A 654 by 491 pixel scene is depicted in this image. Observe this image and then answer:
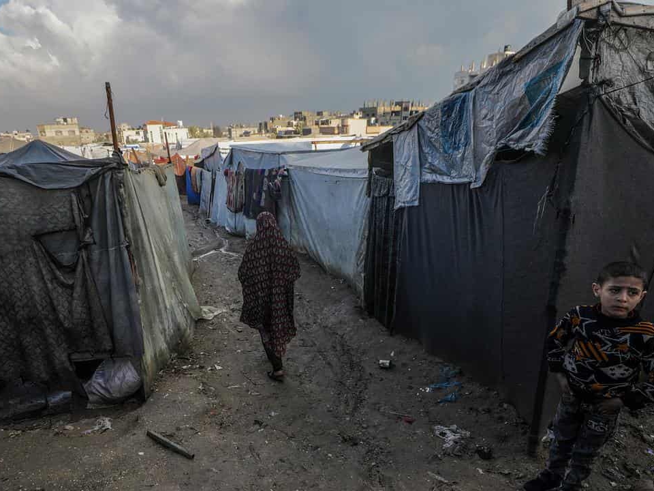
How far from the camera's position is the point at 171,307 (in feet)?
14.7

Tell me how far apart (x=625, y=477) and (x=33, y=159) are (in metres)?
10.6

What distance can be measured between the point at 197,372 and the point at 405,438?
2.37 metres

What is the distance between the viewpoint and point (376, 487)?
267cm

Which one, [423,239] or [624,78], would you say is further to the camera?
[423,239]

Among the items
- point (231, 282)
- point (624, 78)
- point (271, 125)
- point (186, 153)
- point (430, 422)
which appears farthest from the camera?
point (271, 125)

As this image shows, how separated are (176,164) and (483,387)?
20.5 m

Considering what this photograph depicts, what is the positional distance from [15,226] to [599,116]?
4.58 meters

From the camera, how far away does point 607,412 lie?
201 cm

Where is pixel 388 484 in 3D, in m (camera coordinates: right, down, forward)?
(0.43, 1.71, 2.70)

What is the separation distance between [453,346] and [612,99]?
2.58m

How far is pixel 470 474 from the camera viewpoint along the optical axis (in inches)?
106

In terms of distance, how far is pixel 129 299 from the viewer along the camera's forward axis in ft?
11.5

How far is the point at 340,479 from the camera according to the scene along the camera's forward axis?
2748 millimetres

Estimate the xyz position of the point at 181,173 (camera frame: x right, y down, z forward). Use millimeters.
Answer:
(-8407, -4129, 20689)

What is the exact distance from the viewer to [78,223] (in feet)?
10.8

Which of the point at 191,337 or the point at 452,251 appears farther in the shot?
the point at 191,337

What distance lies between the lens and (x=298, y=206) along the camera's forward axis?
8909 millimetres

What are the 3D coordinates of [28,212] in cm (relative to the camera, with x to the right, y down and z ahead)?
(-273, -30, 317)

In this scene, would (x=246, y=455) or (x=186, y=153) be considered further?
(x=186, y=153)

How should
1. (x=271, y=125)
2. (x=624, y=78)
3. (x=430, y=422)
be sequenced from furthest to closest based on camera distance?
(x=271, y=125) → (x=430, y=422) → (x=624, y=78)

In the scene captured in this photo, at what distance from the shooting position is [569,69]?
7.57ft

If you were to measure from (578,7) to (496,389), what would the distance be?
2924 millimetres
